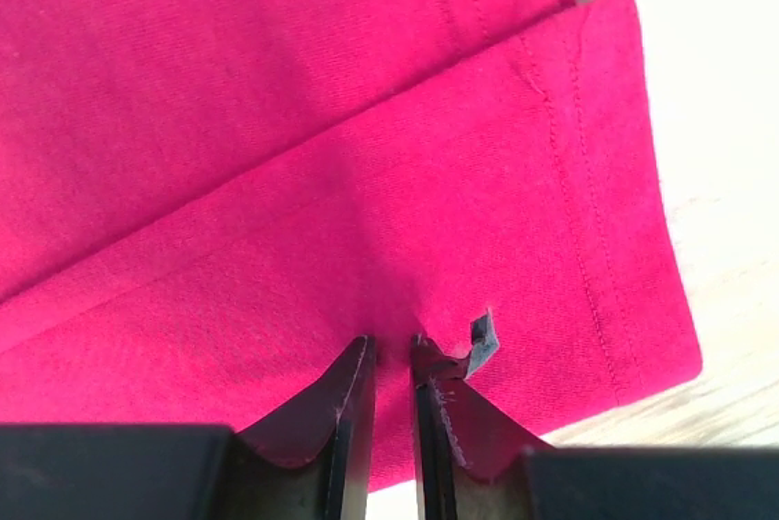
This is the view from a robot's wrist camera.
crimson t-shirt position in the image	(304,138)
